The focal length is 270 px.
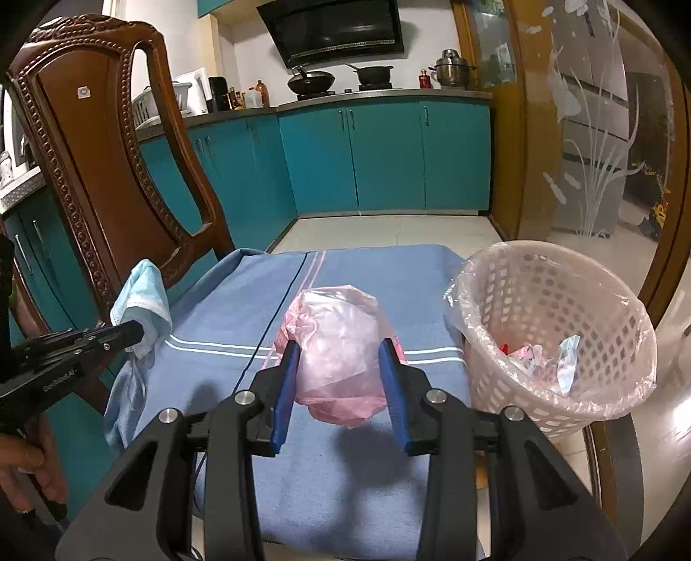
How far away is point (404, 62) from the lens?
55.30 inches

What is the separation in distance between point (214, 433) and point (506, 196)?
1535 mm

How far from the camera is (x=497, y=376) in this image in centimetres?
17.9

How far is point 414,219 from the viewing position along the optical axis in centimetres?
156.9

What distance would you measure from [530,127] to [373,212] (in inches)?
43.11

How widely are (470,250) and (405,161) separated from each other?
0.642m

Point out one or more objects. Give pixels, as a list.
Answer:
- pink bag [340, 345]
- part-filled basket [605, 389]

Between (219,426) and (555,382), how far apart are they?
16.82 inches

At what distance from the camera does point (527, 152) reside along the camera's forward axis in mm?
857

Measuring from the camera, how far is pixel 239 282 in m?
0.441

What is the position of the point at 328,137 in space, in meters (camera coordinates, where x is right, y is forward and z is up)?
(-0.087, 1.424, 0.853)

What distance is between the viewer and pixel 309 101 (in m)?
1.293

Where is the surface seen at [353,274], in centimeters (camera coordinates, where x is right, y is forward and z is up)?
(1.6, 40.5, 0.8)

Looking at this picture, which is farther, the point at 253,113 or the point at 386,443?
the point at 253,113

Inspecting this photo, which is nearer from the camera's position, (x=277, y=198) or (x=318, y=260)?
(x=318, y=260)

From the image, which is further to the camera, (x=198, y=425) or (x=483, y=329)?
(x=483, y=329)

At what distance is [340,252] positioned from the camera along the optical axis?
46.5 centimetres

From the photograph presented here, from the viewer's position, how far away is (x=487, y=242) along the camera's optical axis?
4.181ft
